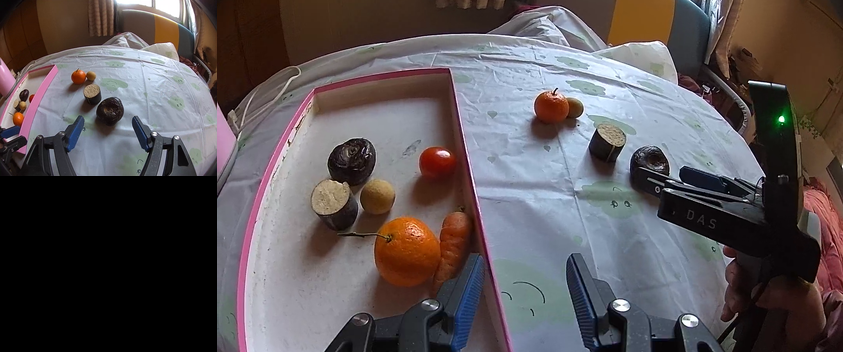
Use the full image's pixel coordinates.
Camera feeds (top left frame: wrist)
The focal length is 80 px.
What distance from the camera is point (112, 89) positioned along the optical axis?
19.3 cm

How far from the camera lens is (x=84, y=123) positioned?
5.53 inches

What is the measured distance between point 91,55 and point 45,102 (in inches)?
9.84

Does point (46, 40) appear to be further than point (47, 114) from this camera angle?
Yes

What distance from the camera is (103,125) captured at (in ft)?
0.451

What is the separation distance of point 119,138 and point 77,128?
0.069m

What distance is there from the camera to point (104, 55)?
0.312 m

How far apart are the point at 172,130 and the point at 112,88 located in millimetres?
165

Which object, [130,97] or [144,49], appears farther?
[144,49]

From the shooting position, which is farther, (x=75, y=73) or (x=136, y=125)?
(x=75, y=73)

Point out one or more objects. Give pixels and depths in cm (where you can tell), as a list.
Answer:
- padded bench (166,30)
- water chestnut (109,111)
- longan (91,76): 20.4 cm
- pink container (6,81)

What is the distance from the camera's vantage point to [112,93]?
0.186m

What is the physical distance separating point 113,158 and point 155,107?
0.420 feet

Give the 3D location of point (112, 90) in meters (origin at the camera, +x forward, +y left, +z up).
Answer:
(0.192, -0.012, 0.010)

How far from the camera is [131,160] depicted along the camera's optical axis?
93 millimetres

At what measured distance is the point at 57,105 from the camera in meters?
0.165

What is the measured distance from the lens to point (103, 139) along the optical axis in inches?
4.73

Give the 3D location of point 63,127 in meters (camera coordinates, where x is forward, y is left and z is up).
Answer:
(0.132, 0.084, -0.063)
